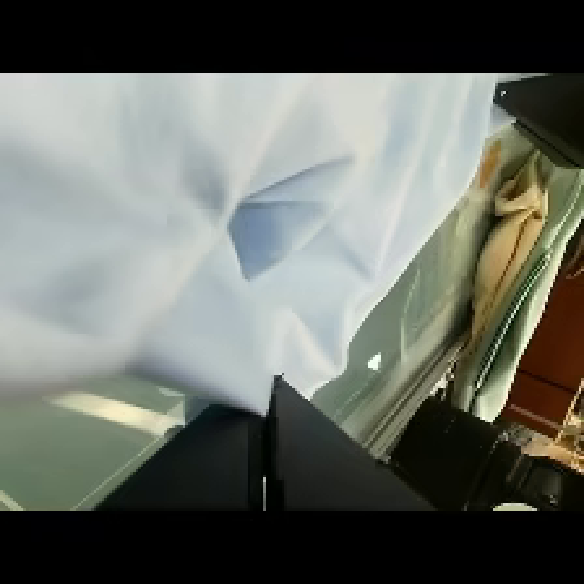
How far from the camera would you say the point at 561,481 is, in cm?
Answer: Roughly 50.2 centimeters
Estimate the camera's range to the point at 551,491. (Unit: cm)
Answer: Roughly 49.9 centimeters
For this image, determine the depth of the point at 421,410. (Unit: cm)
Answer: Roughly 55.2 centimeters
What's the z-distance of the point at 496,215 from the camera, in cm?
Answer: Roughly 55.2 centimeters
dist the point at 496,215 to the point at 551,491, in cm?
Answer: Roughly 23.5 centimeters
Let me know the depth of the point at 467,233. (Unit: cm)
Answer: Roughly 51.4 centimeters
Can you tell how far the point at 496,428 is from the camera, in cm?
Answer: Roughly 54.1 centimeters
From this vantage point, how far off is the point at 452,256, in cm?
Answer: Roughly 50.5 centimeters
